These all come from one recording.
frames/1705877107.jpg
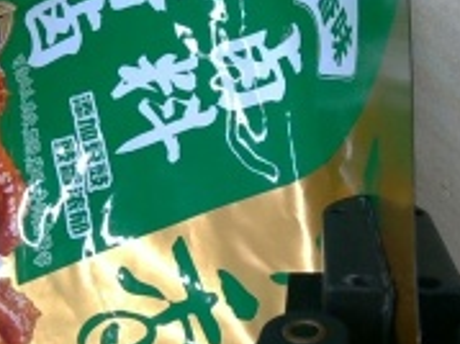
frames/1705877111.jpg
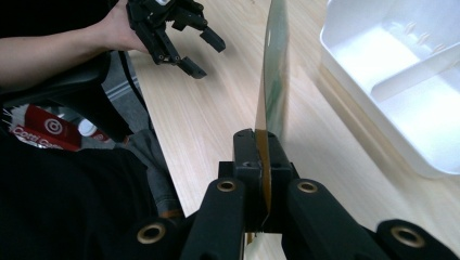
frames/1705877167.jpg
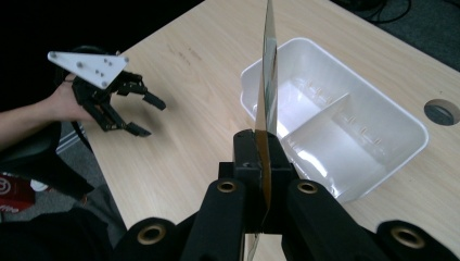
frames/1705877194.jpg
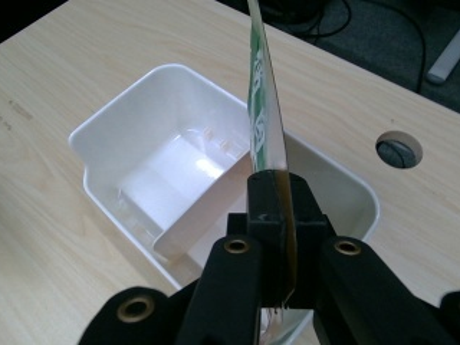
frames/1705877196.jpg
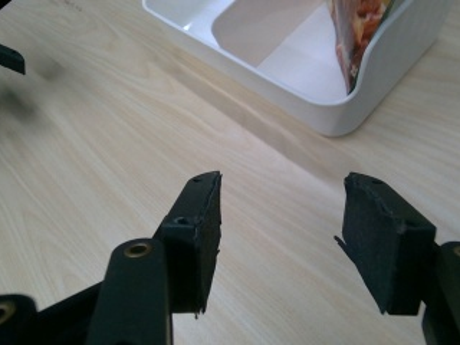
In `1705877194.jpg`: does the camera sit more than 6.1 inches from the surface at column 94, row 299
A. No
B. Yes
B. Yes
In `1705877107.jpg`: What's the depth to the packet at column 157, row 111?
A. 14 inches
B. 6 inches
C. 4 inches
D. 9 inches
B. 6 inches
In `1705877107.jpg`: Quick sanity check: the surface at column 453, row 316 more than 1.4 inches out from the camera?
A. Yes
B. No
A. Yes
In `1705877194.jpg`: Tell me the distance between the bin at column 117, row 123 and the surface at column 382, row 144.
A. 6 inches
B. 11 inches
B. 11 inches
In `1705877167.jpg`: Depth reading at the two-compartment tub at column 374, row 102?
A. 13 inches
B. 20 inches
A. 13 inches
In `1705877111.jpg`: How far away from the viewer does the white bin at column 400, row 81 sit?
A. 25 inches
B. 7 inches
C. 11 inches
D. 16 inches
C. 11 inches
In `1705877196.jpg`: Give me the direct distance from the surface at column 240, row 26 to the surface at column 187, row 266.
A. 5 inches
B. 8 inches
B. 8 inches
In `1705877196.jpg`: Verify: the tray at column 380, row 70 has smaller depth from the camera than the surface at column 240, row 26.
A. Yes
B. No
A. Yes
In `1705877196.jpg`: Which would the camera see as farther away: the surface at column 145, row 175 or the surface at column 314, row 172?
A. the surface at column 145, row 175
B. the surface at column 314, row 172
A. the surface at column 145, row 175
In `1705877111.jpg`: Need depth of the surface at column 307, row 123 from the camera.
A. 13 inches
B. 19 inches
A. 13 inches
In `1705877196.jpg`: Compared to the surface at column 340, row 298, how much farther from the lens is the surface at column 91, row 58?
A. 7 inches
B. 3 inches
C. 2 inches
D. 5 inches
A. 7 inches
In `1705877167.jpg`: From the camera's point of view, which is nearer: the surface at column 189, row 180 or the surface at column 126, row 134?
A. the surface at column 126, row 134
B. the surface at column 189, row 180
B. the surface at column 189, row 180
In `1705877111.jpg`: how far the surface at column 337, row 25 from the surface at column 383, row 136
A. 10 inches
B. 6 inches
B. 6 inches
